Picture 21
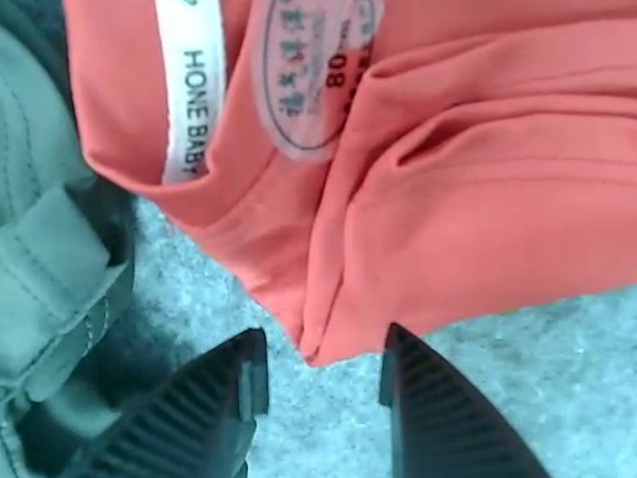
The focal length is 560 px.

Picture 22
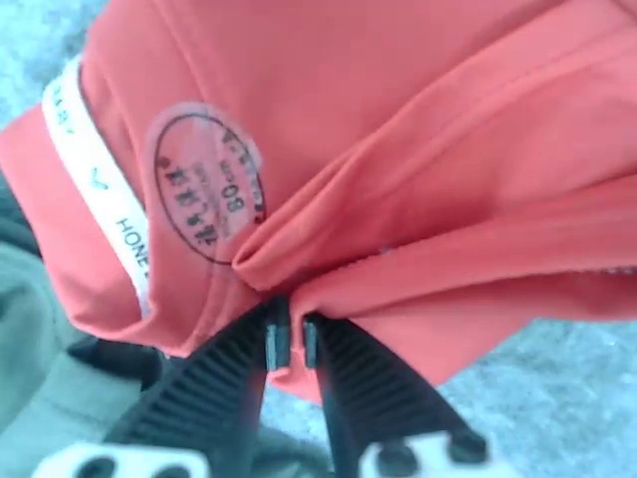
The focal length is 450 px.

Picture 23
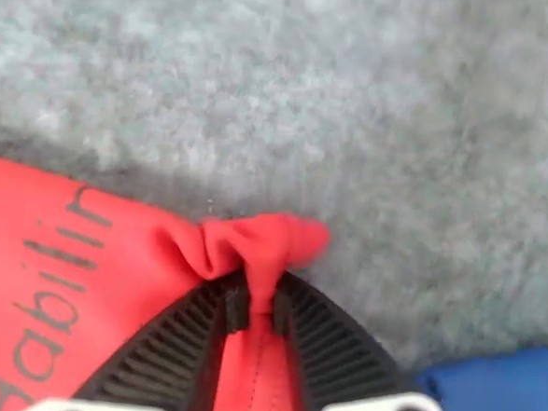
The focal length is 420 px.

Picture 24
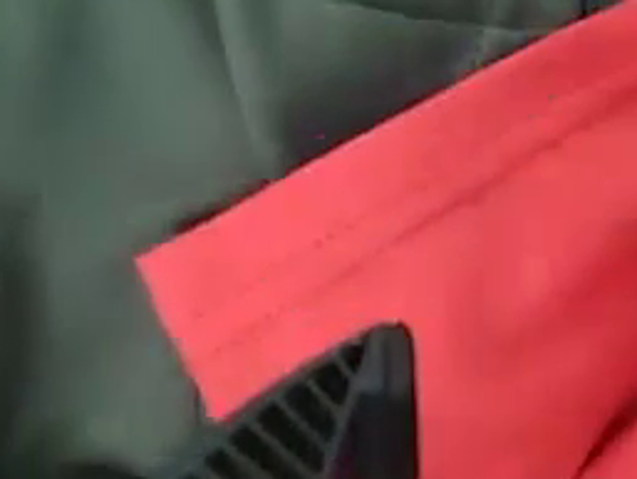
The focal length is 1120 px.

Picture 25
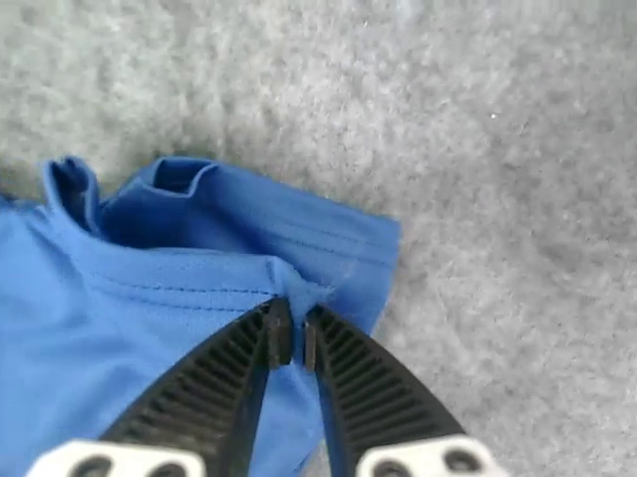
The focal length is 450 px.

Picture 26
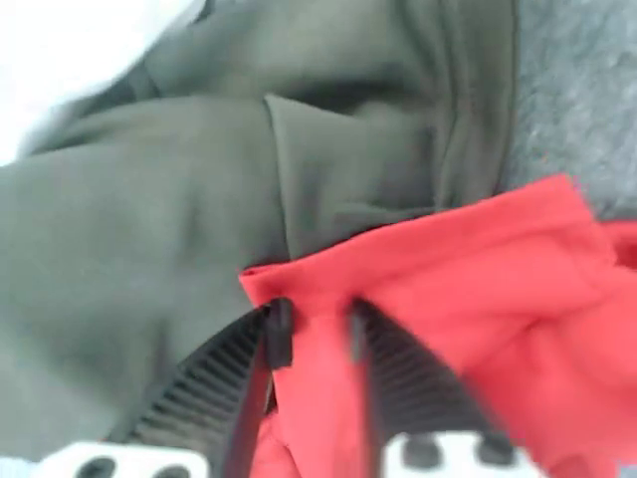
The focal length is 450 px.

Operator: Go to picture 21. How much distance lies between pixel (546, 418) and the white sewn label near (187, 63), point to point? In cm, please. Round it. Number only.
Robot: 18
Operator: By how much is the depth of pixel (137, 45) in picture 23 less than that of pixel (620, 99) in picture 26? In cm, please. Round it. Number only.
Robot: 3
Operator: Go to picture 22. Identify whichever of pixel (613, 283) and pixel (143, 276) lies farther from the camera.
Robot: pixel (613, 283)
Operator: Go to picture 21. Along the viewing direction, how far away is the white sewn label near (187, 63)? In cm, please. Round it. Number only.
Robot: 9
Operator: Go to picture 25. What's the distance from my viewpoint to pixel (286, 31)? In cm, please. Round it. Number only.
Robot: 14
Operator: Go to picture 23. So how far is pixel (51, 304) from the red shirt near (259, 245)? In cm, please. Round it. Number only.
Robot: 6
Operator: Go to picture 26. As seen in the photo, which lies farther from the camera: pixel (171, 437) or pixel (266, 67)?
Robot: pixel (266, 67)
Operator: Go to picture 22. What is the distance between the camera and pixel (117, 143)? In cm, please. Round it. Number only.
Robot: 9
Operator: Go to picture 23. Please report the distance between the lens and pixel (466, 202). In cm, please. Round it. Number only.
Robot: 12
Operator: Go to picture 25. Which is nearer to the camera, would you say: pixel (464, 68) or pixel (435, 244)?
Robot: pixel (464, 68)
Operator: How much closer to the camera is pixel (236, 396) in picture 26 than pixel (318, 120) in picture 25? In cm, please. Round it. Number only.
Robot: 6
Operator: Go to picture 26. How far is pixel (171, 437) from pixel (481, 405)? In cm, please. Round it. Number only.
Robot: 6
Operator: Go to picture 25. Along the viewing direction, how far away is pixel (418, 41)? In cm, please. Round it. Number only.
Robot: 14
